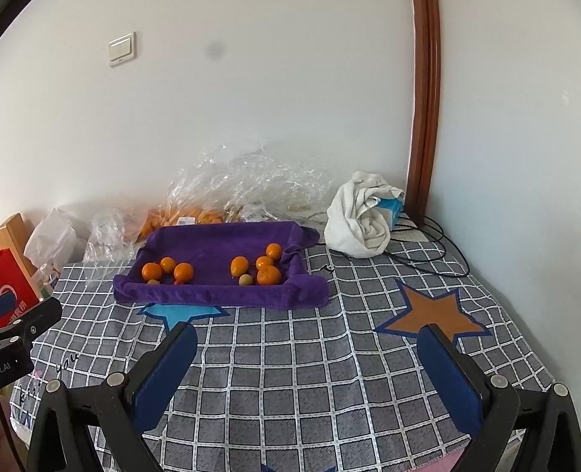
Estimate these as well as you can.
[request] Need depth of the white bundled cloth at pixel 361,221 from the camera. Tell me briefly.
[reply] Approximately 0.518m.
[request] So how far away from us is the purple cloth tray at pixel 218,242 in this picture? Tell me briefly.
[reply] Somewhere near 0.571m.
[request] 0.3m: is pixel 256,118 farther than that from the camera?
[reply] Yes.
[request] Please tell me the depth of pixel 302,172 as seen from the camera. Answer in a sentence.
[reply] That's 0.585m.
[request] Find the distance between the white bundled cloth at pixel 361,221 and the purple cloth tray at pixel 218,242. Tell me briefly.
[reply] Somewhere around 0.316m.
[request] How far away from the viewer does pixel 291,337 sit? Tell me briefly.
[reply] 0.356m, roughly.
